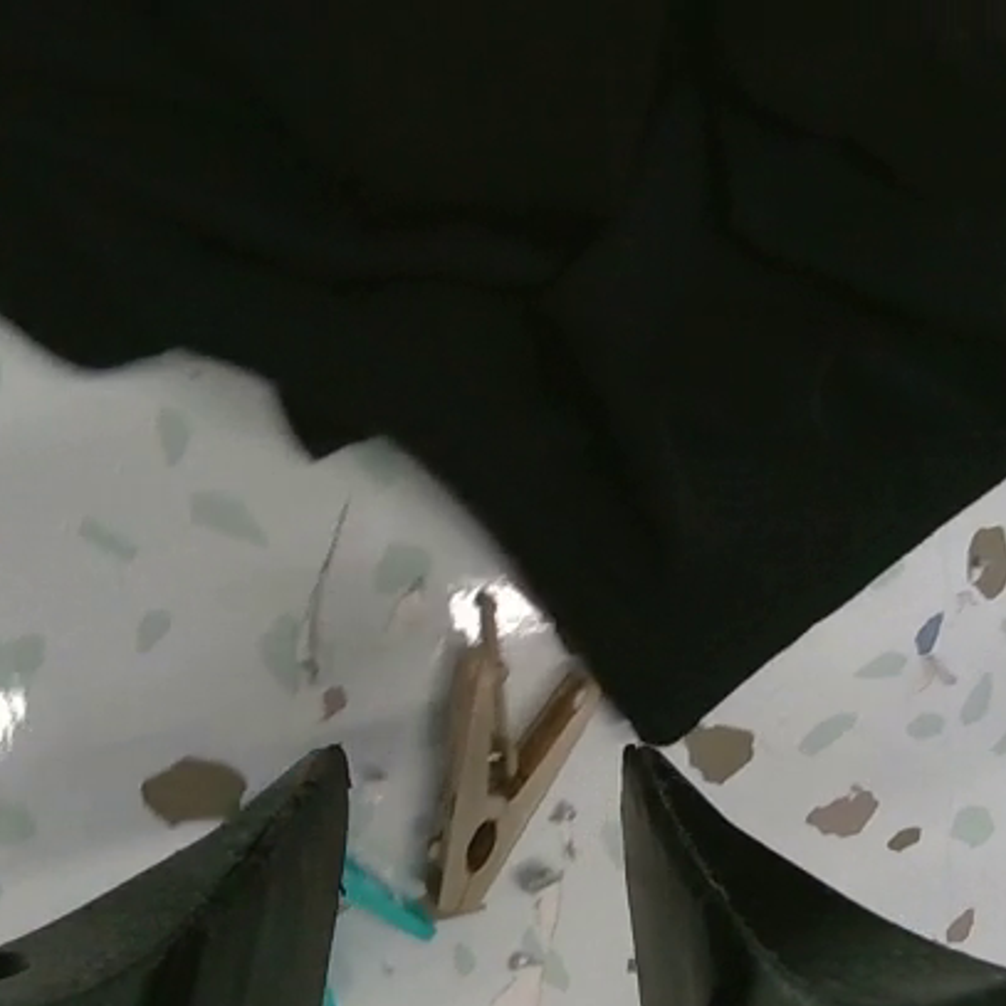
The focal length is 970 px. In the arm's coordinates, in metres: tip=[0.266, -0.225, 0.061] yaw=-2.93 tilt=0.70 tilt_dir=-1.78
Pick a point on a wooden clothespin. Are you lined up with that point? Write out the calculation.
Wooden clothespin: pixel (503, 777)
Spot straight below the gripper: (413, 669)
Offset right in the picture ≈ 0.017 m
Offset up in the picture ≈ -0.023 m
Picture right, in the arm's axes = (cos(yaw), sin(yaw)) = (cos(-2.93), sin(-2.93)) = (-0.978, -0.210)
Picture up, in the arm's axes = (-sin(yaw), cos(yaw)) = (0.210, -0.978)
Move = offset right × picture right + offset up × picture up = 0.017 × (-0.978, -0.210) + (-0.023) × (0.210, -0.978) = (-0.021, 0.019) m
Goal = tip + move = (0.266, -0.225) + (-0.021, 0.019) = (0.245, -0.206) m
Distance to move = √((-0.021)² + 0.019²) = 0.028 m
Lined up (within 0.02 m)? 0.028 ≥ 0.02, so no
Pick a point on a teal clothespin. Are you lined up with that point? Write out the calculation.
Teal clothespin: pixel (364, 891)
Spot straight below the gripper: (413, 669)
Offset right in the picture ≈ -0.013 m
Offset up in the picture ≈ -0.044 m
Picture right, in the arm's axes = (cos(yaw), sin(yaw)) = (cos(-2.93), sin(-2.93)) = (-0.978, -0.210)
Picture up, in the arm's axes = (-sin(yaw), cos(yaw)) = (0.210, -0.978)
Move = offset right × picture right + offset up × picture up = -0.013 × (-0.978, -0.210) + (-0.044) × (0.210, -0.978) = (0.003, 0.046) m
Goal = tip + move = (0.266, -0.225) + (0.003, 0.046) = (0.269, -0.179) m
Distance to move = √(0.003² + 0.046²) = 0.046 m
Lined up (within 0.02 m)? 0.046 ≥ 0.02, so no
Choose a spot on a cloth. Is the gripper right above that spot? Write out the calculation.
Cloth: pixel (715, 285)
Spot straight below the gripper: (413, 669)
Offset right in the picture ≈ 0.051 m
Offset up in the picture ≈ 0.075 m
Picture right, in the arm's axes = (cos(yaw), sin(yaw)) = (cos(-2.93), sin(-2.93)) = (-0.978, -0.210)
Picture up, in the arm's axes = (-sin(yaw), cos(yaw)) = (0.210, -0.978)
Move = offset right × picture right + offset up × picture up = 0.051 × (-0.978, -0.210) + 0.075 × (0.210, -0.978) = (-0.034, -0.084) m
Goal = tip + move = (0.266, -0.225) + (-0.034, -0.084) = (0.232, -0.309) m
Distance to move = √((-0.034)² + (-0.084)²) = 0.091 m
Lined up (within 0.02 m)? 0.091 ≥ 0.02, so no
